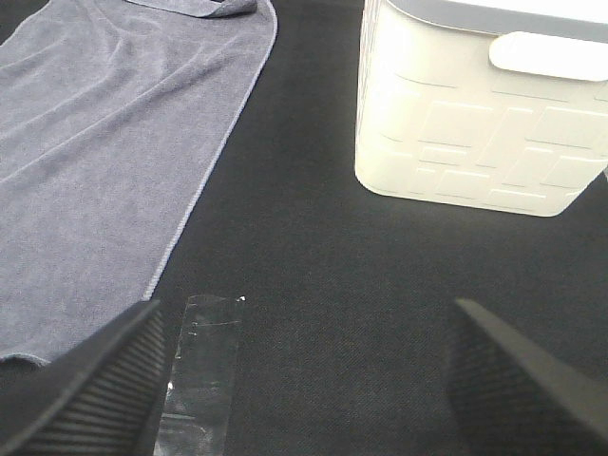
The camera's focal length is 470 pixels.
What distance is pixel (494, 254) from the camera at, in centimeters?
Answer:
approx. 40.6 cm
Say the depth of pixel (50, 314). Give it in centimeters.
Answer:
approx. 34.0 cm
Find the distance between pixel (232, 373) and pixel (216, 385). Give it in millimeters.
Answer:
approx. 13 mm
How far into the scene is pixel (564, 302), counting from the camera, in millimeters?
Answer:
approx. 381 mm
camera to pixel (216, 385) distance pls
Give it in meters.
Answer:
approx. 0.317 m
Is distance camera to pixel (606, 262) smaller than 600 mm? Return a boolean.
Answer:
true
